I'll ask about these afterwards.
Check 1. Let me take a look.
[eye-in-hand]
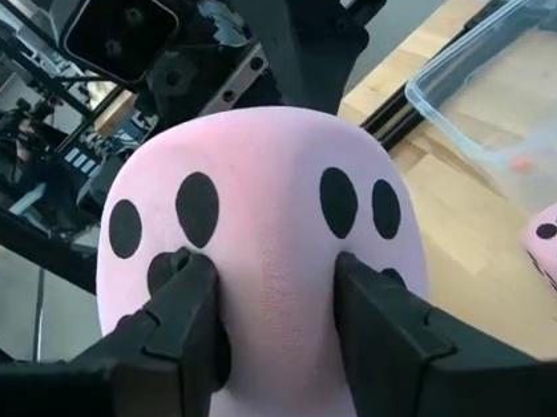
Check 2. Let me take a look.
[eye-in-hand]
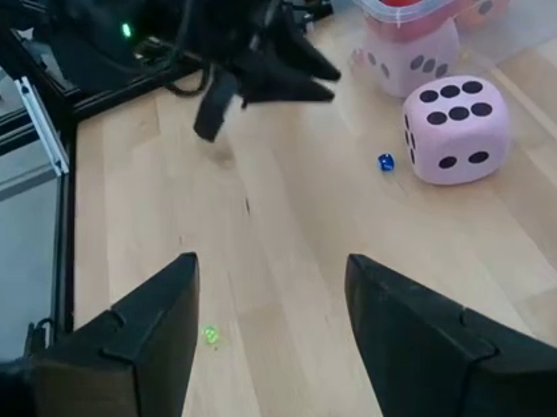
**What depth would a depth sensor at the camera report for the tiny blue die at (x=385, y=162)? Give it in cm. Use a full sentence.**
The tiny blue die at (x=385, y=162) has a depth from the camera of 48.5 centimeters.

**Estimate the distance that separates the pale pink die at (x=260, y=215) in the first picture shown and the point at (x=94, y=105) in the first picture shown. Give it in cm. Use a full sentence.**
The actual distance between the pale pink die at (x=260, y=215) in the first picture shown and the point at (x=94, y=105) in the first picture shown is close to 207.9 centimeters.

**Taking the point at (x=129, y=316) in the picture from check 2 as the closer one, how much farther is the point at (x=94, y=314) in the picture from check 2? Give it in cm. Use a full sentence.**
The front-to-back separation from the point at (x=129, y=316) in the picture from check 2 back to the point at (x=94, y=314) in the picture from check 2 is 40.5 centimeters.

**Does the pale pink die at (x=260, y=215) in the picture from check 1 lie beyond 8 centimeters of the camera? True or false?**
true

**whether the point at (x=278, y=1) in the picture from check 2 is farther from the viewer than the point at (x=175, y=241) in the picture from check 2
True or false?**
false

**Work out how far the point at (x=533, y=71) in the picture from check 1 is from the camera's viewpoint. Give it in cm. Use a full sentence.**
From the lens, the point at (x=533, y=71) in the picture from check 1 is about 62.1 centimeters away.

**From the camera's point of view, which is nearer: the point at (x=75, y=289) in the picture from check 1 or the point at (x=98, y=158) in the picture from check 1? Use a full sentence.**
Comparing how far the point at (x=75, y=289) in the picture from check 1 and the point at (x=98, y=158) in the picture from check 1 are from the camera, the nearer is the point at (x=98, y=158) in the picture from check 1.

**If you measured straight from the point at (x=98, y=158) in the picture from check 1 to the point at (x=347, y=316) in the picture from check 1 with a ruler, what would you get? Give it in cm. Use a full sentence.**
The 3D distance between the point at (x=98, y=158) in the picture from check 1 and the point at (x=347, y=316) in the picture from check 1 comes to 198.5 centimeters.

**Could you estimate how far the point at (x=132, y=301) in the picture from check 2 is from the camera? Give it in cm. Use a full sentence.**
The point at (x=132, y=301) in the picture from check 2 sits 7.5 centimeters from the camera.

